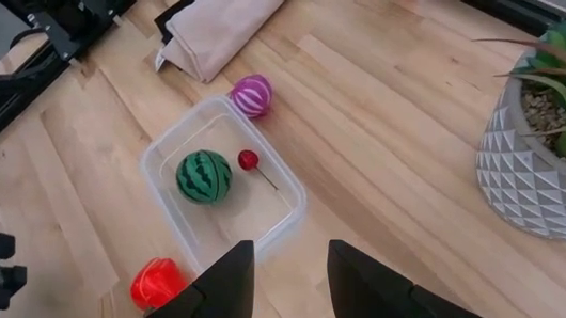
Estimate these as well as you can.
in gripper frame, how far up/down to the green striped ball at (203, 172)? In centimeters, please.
Down: 5.0 cm
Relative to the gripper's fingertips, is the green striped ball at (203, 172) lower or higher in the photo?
Higher
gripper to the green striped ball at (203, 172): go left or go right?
Left
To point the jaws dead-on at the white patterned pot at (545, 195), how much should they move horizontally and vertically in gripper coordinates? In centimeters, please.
Right: 18.0 cm, then down: 2.6 cm
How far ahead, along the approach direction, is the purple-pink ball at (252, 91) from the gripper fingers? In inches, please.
12.8 in
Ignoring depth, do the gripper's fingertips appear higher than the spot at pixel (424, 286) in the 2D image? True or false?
True
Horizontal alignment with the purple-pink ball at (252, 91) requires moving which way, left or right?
Left
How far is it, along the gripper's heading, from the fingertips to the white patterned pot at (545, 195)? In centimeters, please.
12.2 cm
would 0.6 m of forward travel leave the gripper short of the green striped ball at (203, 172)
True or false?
False
